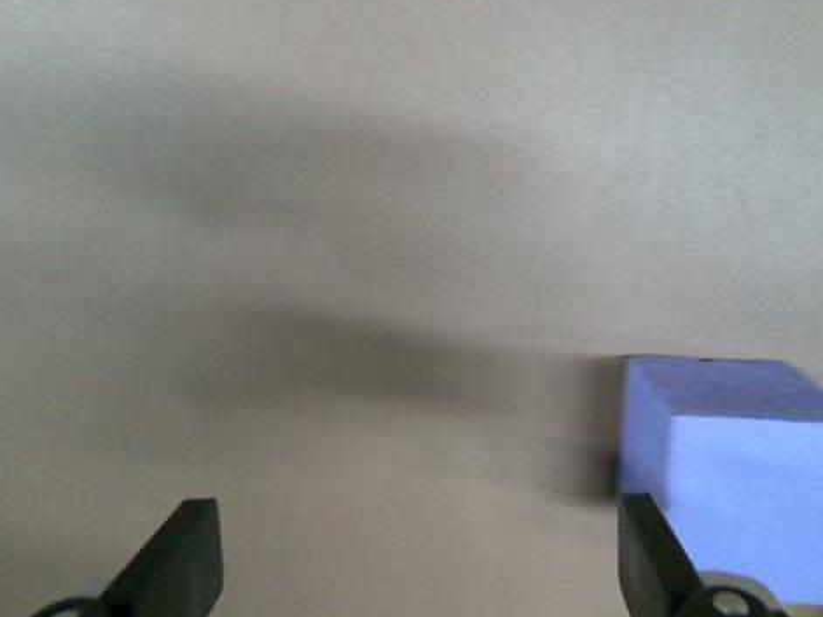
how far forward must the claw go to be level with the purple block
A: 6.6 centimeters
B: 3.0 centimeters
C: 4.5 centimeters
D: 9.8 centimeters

B

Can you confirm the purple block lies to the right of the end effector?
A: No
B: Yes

B

